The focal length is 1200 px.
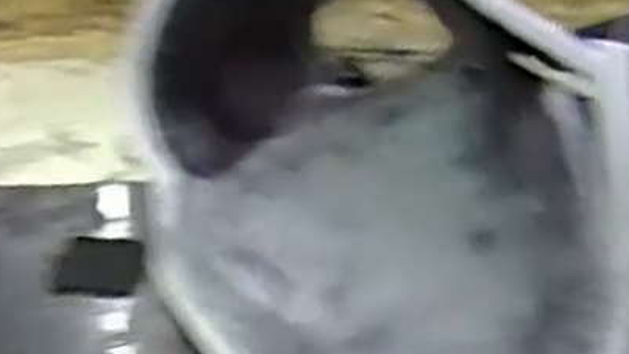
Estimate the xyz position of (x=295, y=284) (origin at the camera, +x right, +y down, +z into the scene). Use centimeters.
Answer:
(-0.7, 4.2, 46.6)

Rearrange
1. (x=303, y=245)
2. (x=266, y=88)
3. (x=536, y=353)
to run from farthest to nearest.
(x=266, y=88) > (x=303, y=245) > (x=536, y=353)

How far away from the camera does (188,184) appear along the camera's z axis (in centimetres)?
49.5

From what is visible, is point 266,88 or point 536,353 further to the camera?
point 266,88

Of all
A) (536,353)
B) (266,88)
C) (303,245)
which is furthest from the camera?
(266,88)

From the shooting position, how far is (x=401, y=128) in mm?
501

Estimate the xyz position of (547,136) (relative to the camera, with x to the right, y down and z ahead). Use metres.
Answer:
(0.085, -0.015, 0.434)

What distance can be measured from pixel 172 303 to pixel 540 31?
0.577 ft

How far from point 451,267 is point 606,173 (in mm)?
70

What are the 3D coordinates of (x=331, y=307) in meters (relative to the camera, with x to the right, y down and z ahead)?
(0.007, 0.050, 0.461)

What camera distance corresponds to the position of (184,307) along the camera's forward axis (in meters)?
0.468

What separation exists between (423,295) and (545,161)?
0.231ft

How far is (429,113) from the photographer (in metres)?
0.500

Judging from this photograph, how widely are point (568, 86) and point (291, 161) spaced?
0.125 m

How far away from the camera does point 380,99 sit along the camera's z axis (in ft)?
1.708

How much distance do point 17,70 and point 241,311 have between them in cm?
22.3

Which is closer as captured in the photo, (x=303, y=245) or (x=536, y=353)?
(x=536, y=353)

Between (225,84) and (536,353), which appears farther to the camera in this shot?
(225,84)

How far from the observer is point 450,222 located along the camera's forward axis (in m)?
0.469

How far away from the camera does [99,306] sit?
1.562 ft

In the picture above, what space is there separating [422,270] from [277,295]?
57 millimetres

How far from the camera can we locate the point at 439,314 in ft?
1.483

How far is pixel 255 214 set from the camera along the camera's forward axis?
48.7 cm
